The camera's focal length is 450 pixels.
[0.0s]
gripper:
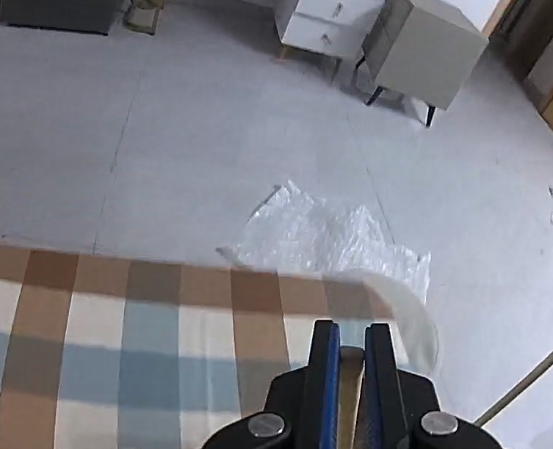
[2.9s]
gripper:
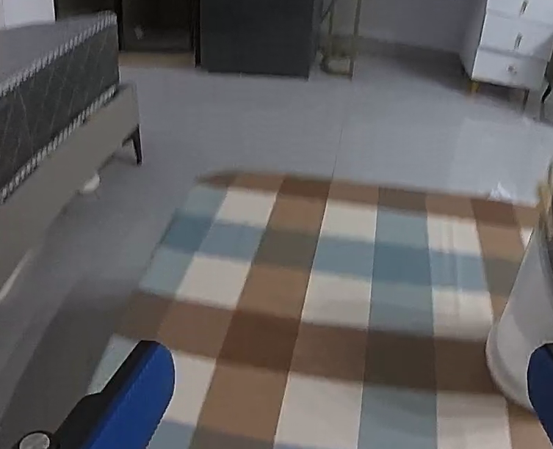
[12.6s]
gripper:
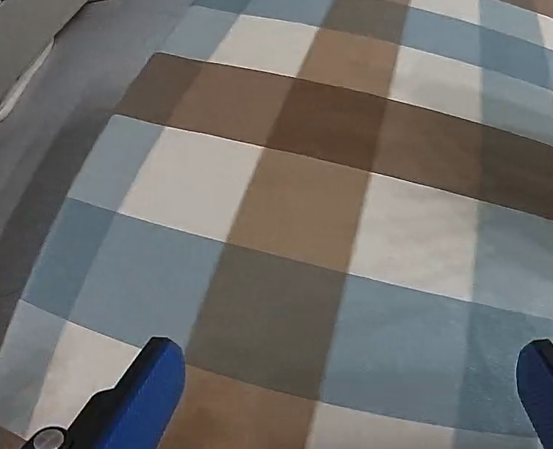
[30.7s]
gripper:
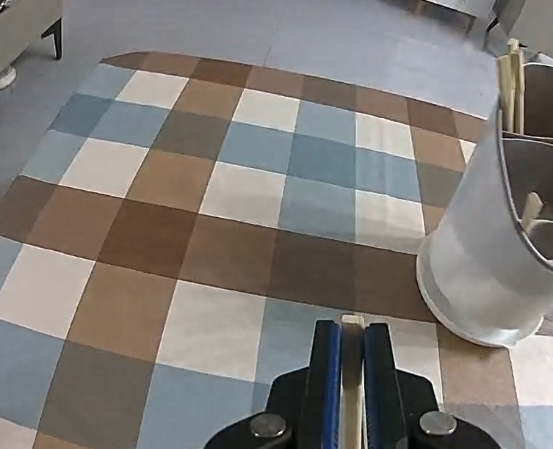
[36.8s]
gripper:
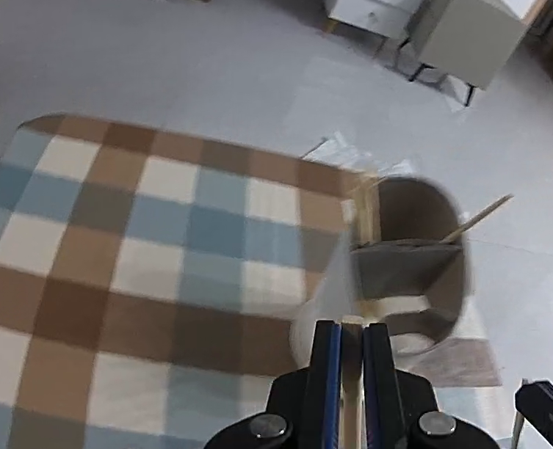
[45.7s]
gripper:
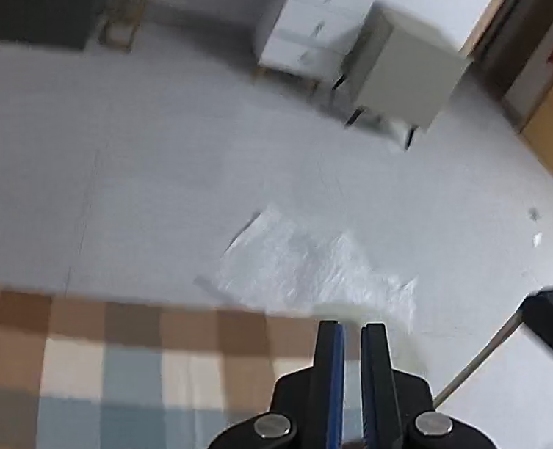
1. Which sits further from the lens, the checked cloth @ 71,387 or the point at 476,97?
the point at 476,97
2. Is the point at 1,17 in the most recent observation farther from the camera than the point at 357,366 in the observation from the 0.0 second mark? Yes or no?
yes
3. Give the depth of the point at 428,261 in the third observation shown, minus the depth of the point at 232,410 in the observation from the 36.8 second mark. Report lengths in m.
-0.134 m
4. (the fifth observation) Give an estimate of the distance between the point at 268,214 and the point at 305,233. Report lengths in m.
0.047 m
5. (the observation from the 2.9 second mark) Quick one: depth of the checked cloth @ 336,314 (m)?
0.412 m
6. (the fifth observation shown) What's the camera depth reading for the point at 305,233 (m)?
0.511 m
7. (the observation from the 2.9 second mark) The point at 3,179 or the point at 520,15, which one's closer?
the point at 3,179
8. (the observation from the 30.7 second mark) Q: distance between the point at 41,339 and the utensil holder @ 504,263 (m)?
0.290 m
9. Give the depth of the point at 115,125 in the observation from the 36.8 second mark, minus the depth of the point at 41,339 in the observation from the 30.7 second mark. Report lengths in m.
0.277 m
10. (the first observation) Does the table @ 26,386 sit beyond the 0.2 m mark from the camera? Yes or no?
yes
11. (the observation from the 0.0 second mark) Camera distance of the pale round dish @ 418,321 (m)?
0.803 m
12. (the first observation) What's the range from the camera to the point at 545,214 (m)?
1.679 m
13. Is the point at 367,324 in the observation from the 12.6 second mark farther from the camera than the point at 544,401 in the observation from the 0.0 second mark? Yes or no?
no
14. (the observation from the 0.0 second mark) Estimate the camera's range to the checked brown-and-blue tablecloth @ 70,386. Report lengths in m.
0.393 m
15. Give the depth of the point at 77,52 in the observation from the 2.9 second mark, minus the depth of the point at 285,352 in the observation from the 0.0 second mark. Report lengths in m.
0.396 m
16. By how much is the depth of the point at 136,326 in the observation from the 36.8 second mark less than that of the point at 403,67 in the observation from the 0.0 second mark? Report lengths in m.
1.261 m
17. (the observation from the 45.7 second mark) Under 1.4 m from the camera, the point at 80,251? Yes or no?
yes
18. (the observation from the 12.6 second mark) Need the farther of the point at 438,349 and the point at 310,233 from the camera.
the point at 310,233
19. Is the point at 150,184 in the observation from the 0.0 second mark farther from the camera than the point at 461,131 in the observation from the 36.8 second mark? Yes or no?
no
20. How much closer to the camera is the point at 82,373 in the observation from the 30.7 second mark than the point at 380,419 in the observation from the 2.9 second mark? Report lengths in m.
0.076 m
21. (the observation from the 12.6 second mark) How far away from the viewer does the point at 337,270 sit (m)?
0.214 m
